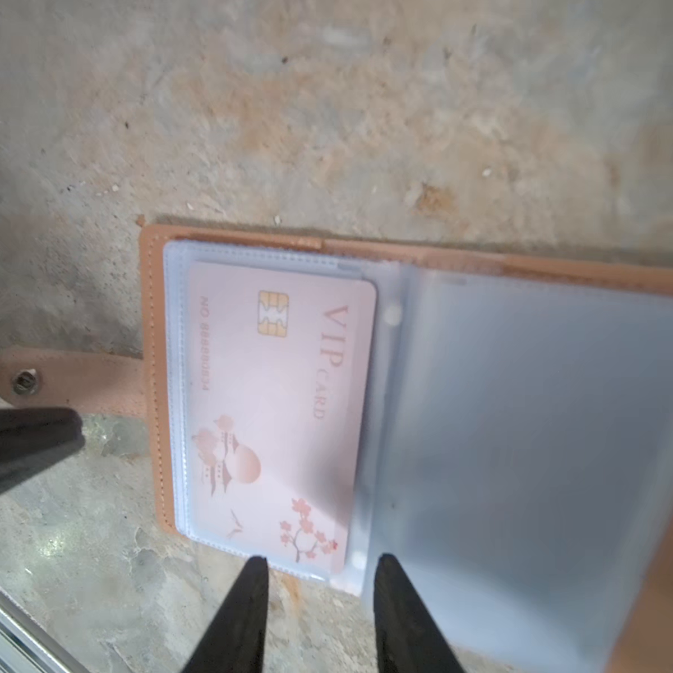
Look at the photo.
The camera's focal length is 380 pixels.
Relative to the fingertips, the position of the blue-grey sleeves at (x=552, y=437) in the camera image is higher.
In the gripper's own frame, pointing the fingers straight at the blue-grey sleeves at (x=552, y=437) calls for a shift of 59 millimeters right and 28 millimeters up.
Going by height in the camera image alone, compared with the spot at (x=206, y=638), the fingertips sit higher.
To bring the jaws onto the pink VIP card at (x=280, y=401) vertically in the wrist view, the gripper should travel 24 millimeters up.
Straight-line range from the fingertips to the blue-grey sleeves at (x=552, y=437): 67 millimeters.
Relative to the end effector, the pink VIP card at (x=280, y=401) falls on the left.
